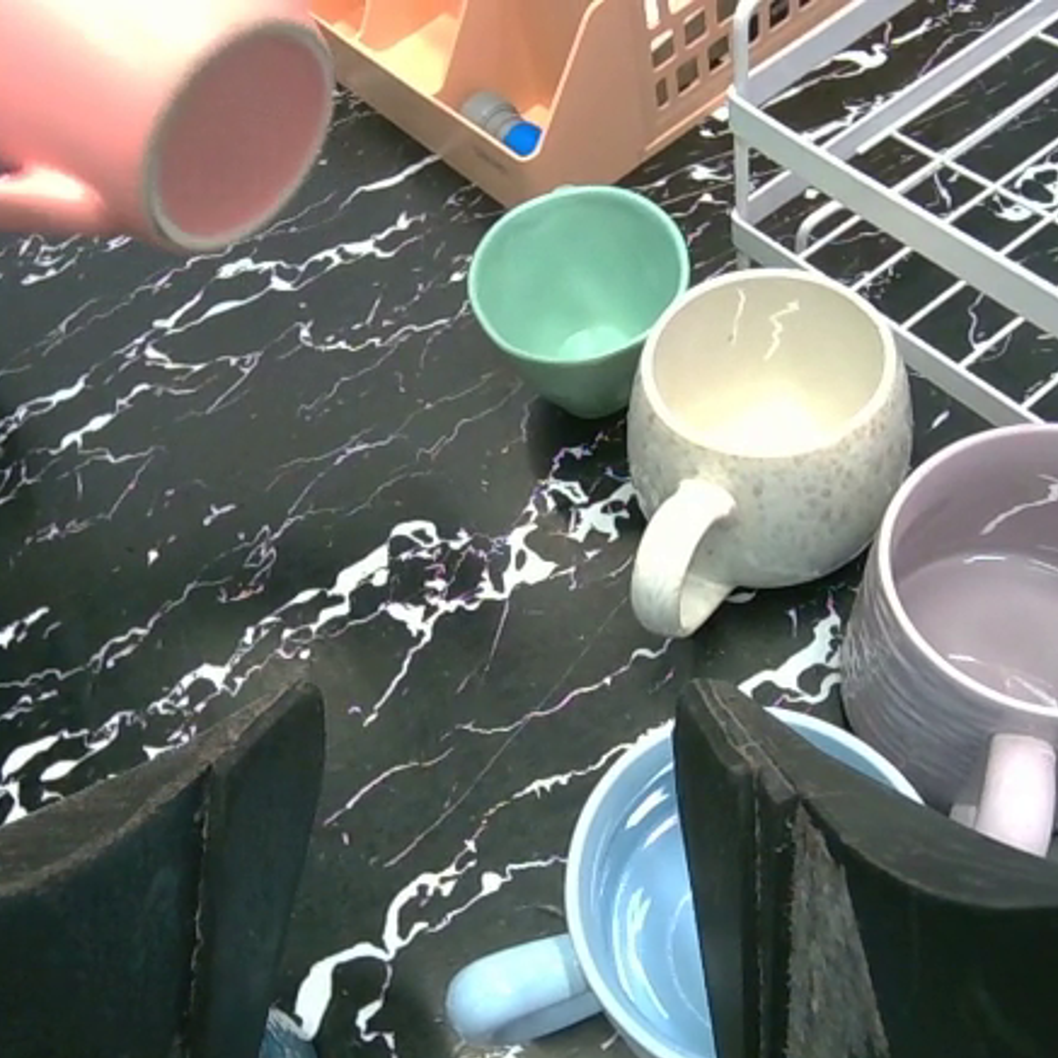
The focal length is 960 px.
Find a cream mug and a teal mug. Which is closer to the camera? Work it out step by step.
Cream mug: at (773, 388), depth ≈ 33.1 cm
Teal mug: at (579, 267), depth ≈ 41.0 cm
Comparison: 33.1 < 41.0
Closer to the camera: cream mug
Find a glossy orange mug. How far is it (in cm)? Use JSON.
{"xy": [165, 122], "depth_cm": 18.3}
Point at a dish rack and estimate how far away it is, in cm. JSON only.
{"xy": [1030, 182], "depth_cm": 42.1}
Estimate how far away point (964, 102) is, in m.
0.454
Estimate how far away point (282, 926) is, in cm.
13.2
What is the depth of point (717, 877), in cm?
12.7
